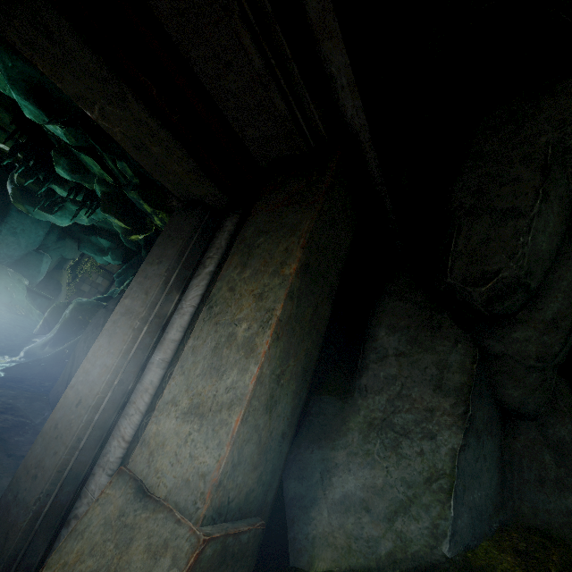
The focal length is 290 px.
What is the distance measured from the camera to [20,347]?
11.3 meters

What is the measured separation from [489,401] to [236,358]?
2.27m

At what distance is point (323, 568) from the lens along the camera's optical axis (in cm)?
182

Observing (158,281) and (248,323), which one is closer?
(248,323)

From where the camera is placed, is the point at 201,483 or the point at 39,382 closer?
the point at 201,483

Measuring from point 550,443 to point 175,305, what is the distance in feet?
11.4

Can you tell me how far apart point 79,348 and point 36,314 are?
60.8ft

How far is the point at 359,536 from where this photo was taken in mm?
1876

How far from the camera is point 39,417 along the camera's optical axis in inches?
207

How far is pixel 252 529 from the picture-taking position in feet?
4.64

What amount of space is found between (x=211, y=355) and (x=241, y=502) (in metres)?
0.75

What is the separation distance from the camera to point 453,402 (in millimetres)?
2229

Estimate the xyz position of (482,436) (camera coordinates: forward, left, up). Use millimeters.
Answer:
(2266, -1554, -1193)

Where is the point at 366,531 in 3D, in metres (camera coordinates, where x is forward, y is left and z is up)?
(1.88, -0.53, -1.62)

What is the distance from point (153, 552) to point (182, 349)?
4.00 ft

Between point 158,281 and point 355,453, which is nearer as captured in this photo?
point 355,453

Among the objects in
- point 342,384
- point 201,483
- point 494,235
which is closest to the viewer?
point 201,483

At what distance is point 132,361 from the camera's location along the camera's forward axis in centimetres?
233

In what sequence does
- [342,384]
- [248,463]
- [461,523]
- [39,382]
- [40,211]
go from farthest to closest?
[40,211], [39,382], [342,384], [461,523], [248,463]

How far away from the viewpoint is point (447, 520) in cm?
179

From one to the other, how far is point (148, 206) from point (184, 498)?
1405 cm

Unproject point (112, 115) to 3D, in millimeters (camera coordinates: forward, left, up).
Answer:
(2146, 1305, 1278)

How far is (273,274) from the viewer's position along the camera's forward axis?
1.72m
